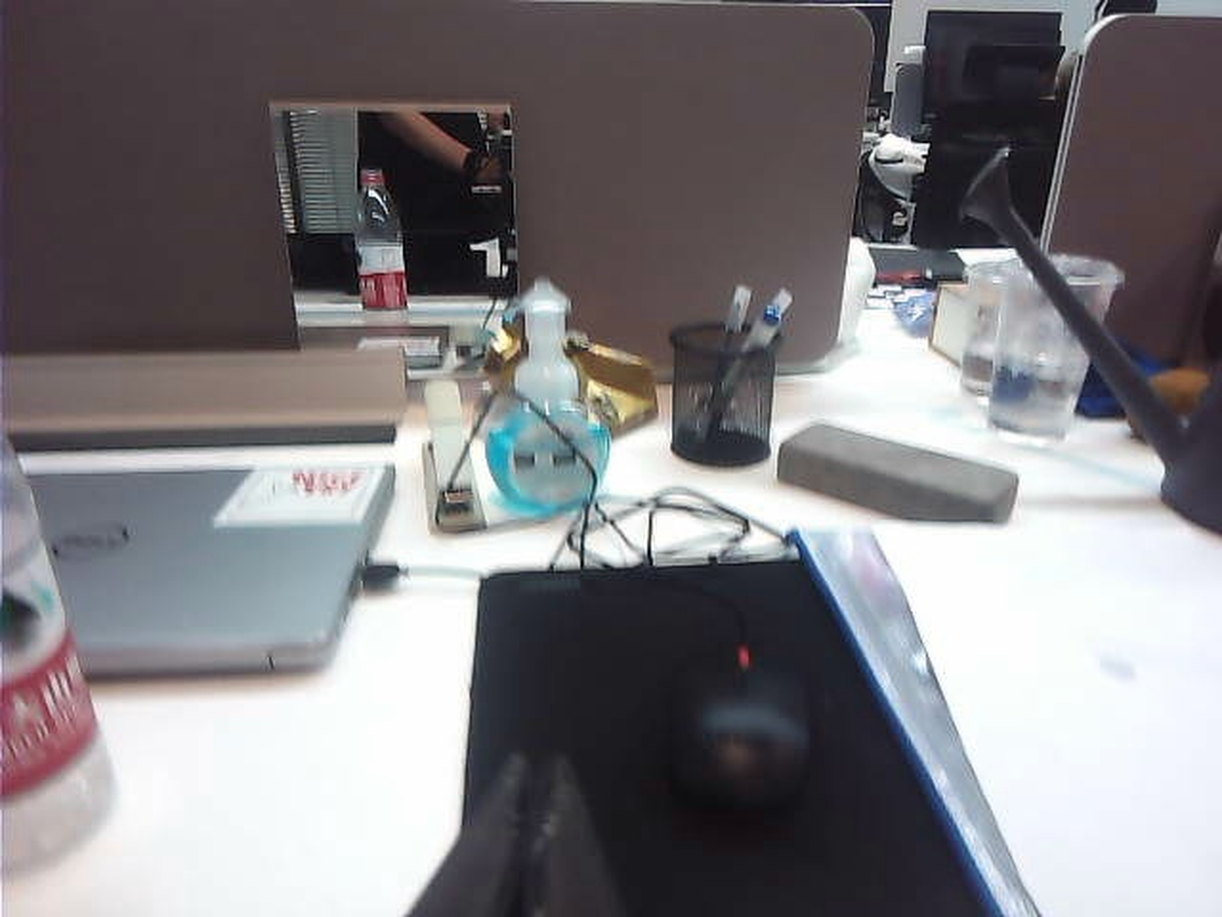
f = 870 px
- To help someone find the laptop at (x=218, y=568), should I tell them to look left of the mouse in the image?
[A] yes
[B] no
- [A] yes
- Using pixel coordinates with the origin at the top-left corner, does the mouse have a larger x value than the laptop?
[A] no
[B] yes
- [B] yes
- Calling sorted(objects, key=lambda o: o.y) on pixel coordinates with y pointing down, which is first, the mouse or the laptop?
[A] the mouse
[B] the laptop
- [B] the laptop
